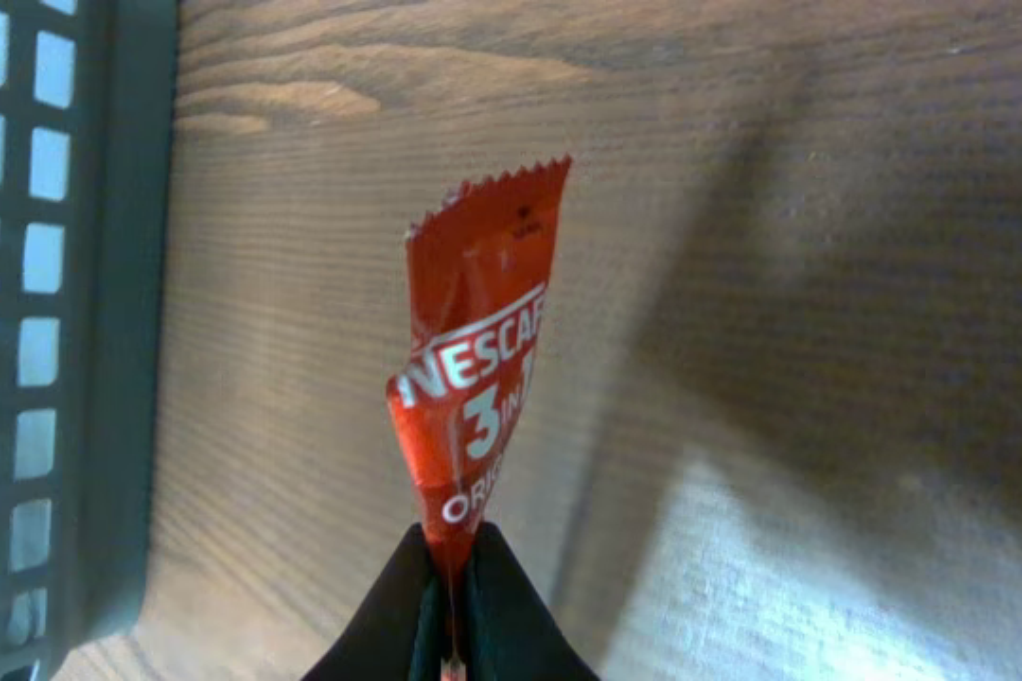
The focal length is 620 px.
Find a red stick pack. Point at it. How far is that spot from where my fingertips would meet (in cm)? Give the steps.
Where the fingertips would meet: pixel (439, 559), depth: about 9.5 cm
Red stick pack: pixel (481, 246), depth: about 7.8 cm
Forward = object depth - fingertip depth = 7.8 - 9.5 = -1.7 cm
Right of the fingertips: about 0.6 cm
Down from the fingertips: about -4.6 cm
Distance = sqrt(forward^2 + right^2 + down^2) = sqrt((-1.7)^2 + 0.6^2 + (-4.6)^2) = 4.9 cm
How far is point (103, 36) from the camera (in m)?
0.253
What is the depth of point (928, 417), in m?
0.107
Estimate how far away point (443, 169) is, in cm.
18.0
